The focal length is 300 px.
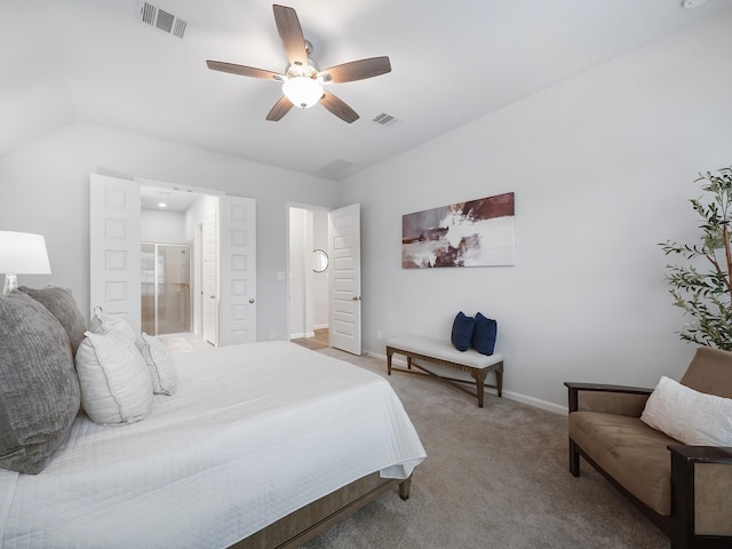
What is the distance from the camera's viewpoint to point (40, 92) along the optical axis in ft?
8.05

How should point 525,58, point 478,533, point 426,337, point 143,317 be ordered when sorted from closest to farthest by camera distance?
1. point 478,533
2. point 525,58
3. point 426,337
4. point 143,317

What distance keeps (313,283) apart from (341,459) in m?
5.25

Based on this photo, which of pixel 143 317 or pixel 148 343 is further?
pixel 143 317

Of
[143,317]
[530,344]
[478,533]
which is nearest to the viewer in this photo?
[478,533]

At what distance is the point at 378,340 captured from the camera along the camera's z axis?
4570 millimetres

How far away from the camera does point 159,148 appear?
368 centimetres

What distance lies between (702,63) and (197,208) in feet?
22.0

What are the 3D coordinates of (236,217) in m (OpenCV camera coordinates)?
(-1.78, -0.77, 4.15)

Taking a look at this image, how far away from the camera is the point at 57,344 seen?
3.49ft

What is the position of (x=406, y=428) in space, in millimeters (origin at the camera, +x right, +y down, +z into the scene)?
(216, 817, 1612)

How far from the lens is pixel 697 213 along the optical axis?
2062mm

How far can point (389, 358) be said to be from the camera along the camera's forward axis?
3705 mm

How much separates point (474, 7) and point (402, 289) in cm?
297

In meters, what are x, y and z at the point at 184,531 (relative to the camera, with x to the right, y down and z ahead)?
(-0.60, 0.85, 1.00)

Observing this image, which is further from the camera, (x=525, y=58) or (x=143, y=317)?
(x=143, y=317)

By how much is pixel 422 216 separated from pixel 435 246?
0.44 m

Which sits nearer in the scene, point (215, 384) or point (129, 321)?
point (215, 384)

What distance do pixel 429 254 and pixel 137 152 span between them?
366 centimetres

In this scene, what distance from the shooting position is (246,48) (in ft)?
7.17

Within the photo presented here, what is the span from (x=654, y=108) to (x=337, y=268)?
3.91m

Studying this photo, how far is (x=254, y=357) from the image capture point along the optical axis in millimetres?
2168

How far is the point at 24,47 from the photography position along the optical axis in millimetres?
1989
